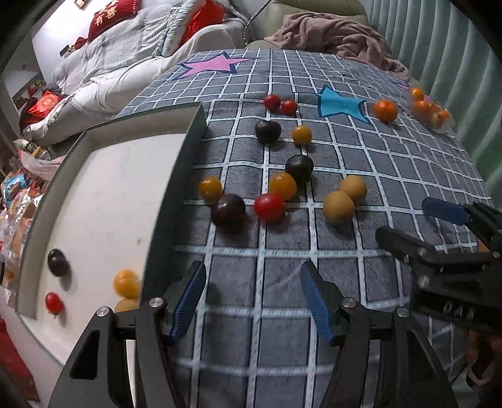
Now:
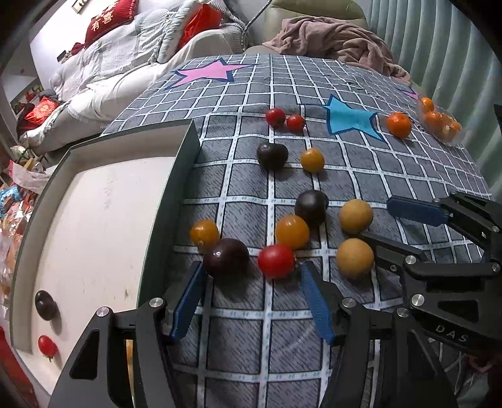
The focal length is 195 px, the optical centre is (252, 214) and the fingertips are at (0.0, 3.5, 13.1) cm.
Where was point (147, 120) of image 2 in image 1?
[159, 105]
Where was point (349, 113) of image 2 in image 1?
[339, 100]
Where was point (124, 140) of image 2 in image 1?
[138, 120]
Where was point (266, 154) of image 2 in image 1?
[262, 129]
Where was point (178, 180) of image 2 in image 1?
[188, 150]
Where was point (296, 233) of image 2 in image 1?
[285, 185]
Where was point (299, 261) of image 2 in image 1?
[289, 211]
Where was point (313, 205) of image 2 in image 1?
[300, 165]
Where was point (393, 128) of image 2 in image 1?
[380, 113]
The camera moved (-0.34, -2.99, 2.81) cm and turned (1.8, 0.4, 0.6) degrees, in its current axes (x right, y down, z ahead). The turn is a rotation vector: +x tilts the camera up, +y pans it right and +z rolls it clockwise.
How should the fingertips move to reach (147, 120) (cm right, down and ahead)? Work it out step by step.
Same point in image 1: (159, 105)
Lens distortion: too large to triangulate
Depth by eye ≈ 23.4 cm
Right of the camera ≈ -15.7 cm
Down from the camera ≈ -14.0 cm
Offset = (right, down, depth) − fingertips = (-15.7, -14.0, 23.4) − (0.0, 3.5, 13.1) = (-15.7, -17.5, 10.3) cm
If I closed now, would that point be between the fingertips? no
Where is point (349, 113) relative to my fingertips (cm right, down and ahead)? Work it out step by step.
Same point in image 1: (339, 100)
Lens distortion: significant, but it mostly cancels in the depth
Without the rotation = (339, 100) rotated by (-1.8, -0.4, -0.6) degrees = (335, 108)
Shift in x = 335 − 349 = -14 px
Pixels from centre = 335 − 252 = 83 px
Depth = (focal length × move right − pixels from centre × move ahead) ÷ shift = (195 × (-0.34) − 83 × 2.81) ÷ (-14) = (-66.3 − 233.23) ÷ (-14) = -299.53 ÷ (-14) = 21.4 cm
Right of the camera ≈ 13.0 cm
Down from the camera ≈ -13.7 cm
Offset = (right, down, depth) − fingertips = (13.0, -13.7, 21.4) − (0.0, 3.5, 13.1) = (13.0, -17.2, 8.3) cm
If I closed now, would that point be between the fingertips? no
